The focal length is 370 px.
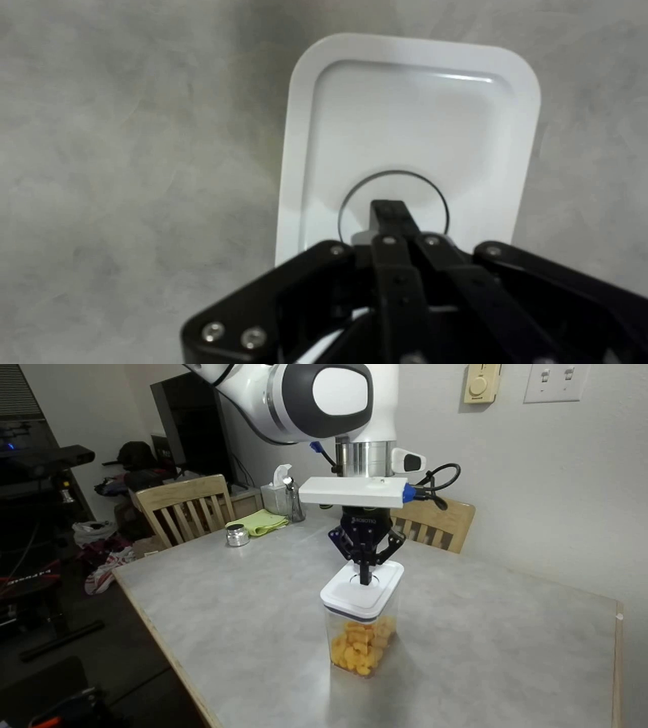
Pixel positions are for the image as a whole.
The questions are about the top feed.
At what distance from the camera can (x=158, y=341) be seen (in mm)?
378

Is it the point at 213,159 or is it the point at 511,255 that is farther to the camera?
the point at 213,159

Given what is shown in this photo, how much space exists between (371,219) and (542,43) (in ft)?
0.78

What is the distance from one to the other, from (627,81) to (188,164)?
0.37 meters

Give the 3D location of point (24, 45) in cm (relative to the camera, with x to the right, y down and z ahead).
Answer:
(-25.1, -11.5, 30.9)

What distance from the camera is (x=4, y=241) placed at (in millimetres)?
356

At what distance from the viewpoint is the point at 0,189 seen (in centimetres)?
34.2

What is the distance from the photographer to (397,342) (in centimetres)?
7.4

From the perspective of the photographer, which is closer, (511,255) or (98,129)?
(511,255)

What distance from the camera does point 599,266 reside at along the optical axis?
0.34 metres

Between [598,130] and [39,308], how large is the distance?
1.791ft

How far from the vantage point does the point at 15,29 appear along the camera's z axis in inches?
12.05

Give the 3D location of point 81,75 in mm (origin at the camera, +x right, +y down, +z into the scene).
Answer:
(-207, -92, 314)

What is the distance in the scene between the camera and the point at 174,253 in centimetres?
35.3

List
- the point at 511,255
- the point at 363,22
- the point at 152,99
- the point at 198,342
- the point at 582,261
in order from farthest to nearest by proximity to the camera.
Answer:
1. the point at 582,261
2. the point at 152,99
3. the point at 363,22
4. the point at 511,255
5. the point at 198,342

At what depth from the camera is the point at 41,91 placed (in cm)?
31.8

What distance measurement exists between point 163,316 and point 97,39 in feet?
0.86

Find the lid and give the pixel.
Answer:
(404, 125)
